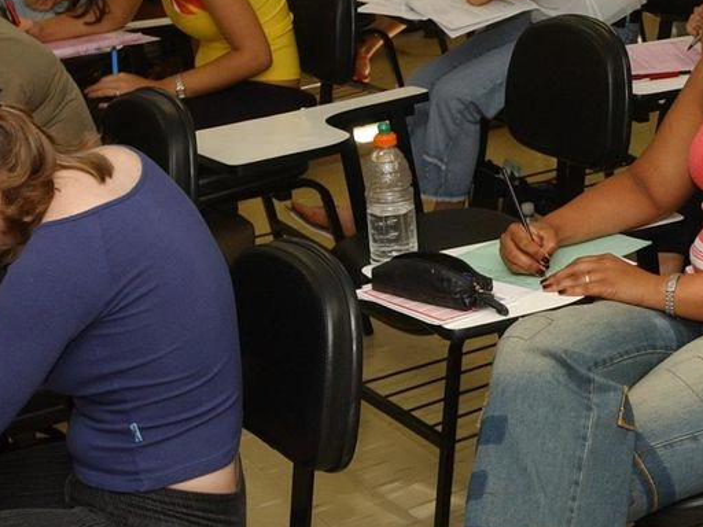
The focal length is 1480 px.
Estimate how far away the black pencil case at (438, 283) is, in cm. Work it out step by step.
Edges: (370, 281), (506, 306)
True span: about 20.7 cm
Apparent span = sqrt((506 - 370)^2 + (306 - 281)^2) = 138 px
Distance from the camera = focal length * true span / apparent span = 1480 * 20.7 / 138 = 222.0 cm
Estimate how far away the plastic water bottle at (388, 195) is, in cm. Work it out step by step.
Edges: (380, 125), (390, 259)
True span: about 27.7 cm
Apparent span = sqrt((390 - 380)^2 + (259 - 125)^2) = 134 px
Distance from the camera = focal length * true span / apparent span = 1480 * 27.7 / 134 = 305.9 cm
